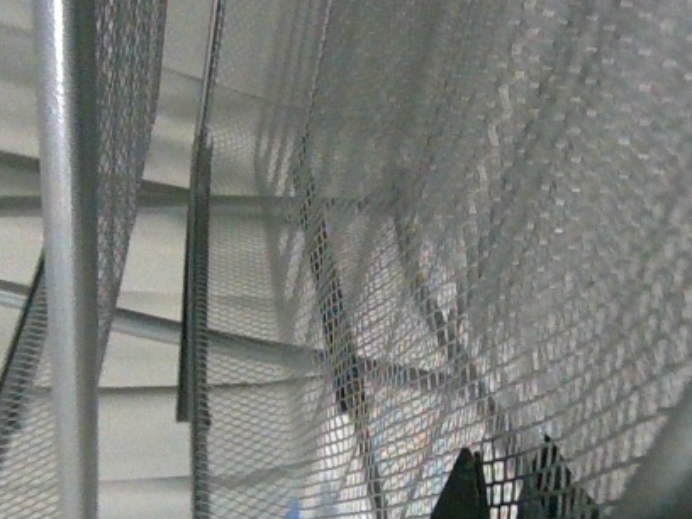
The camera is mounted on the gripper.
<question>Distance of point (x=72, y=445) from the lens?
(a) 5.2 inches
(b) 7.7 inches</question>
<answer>(a)</answer>
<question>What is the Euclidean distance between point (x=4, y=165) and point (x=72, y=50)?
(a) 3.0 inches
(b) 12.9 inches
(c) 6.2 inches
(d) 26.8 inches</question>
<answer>(b)</answer>
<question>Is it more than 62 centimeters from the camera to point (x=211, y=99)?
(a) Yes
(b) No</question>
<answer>(b)</answer>
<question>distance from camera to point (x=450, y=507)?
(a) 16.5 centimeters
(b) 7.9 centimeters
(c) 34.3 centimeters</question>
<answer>(b)</answer>
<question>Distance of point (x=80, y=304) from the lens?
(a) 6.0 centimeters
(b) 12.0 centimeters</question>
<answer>(b)</answer>
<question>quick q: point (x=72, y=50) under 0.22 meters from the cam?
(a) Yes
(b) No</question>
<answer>(a)</answer>
